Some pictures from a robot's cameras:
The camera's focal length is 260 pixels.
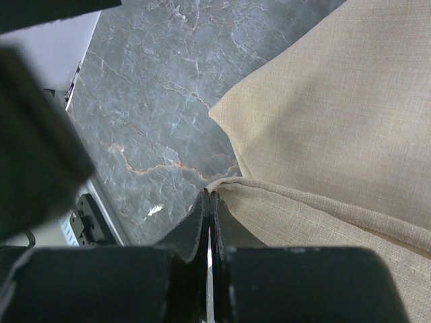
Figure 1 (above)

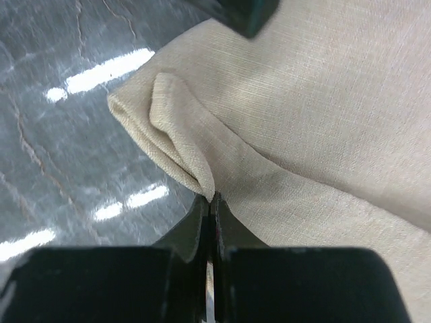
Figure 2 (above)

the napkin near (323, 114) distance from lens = 14.5 cm.
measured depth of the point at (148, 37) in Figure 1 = 27.7 cm.
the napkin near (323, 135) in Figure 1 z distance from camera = 17.3 cm.
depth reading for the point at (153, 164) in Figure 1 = 28.4 cm.
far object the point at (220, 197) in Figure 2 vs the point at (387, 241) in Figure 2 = The point at (387, 241) in Figure 2.
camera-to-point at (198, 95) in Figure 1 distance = 24.0 cm.
